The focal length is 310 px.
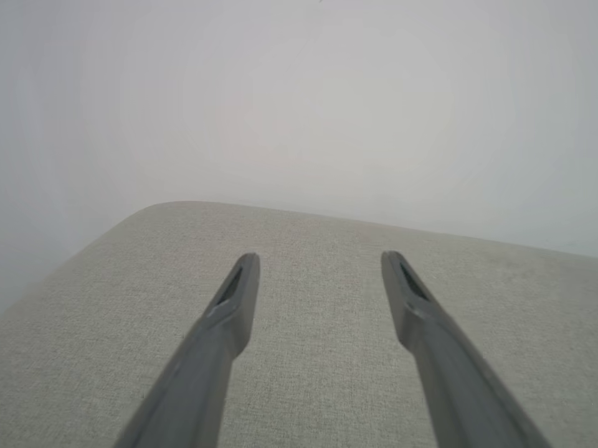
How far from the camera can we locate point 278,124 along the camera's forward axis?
1.903ft

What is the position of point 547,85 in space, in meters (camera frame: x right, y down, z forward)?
(0.459, -0.256, 0.505)

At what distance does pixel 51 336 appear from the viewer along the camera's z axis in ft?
0.890

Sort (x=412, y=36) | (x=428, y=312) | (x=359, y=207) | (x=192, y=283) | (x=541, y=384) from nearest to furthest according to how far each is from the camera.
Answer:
(x=428, y=312), (x=541, y=384), (x=192, y=283), (x=412, y=36), (x=359, y=207)

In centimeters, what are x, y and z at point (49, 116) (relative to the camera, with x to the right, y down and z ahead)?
(-47.7, -20.7, 59.5)

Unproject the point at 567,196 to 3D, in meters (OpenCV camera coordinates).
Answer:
(0.605, -0.062, 0.623)

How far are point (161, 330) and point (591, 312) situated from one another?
44.0 cm

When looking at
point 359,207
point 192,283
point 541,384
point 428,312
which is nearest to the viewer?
point 428,312

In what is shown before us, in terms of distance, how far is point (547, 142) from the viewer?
0.564 metres

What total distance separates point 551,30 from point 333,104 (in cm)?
39.3

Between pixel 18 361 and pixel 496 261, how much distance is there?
506mm

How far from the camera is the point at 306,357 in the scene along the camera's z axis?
258mm

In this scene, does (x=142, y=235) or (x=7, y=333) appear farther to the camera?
(x=142, y=235)

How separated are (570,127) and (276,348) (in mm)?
691

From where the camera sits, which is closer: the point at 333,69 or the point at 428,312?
the point at 428,312

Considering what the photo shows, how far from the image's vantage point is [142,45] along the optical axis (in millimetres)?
519

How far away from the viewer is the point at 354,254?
0.387 meters

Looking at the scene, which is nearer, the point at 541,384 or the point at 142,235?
the point at 541,384

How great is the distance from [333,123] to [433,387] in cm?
55.8

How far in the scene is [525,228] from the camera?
67.3cm

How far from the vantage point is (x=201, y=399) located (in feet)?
0.214

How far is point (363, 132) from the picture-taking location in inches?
22.79

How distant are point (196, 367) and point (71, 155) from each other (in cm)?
74.2
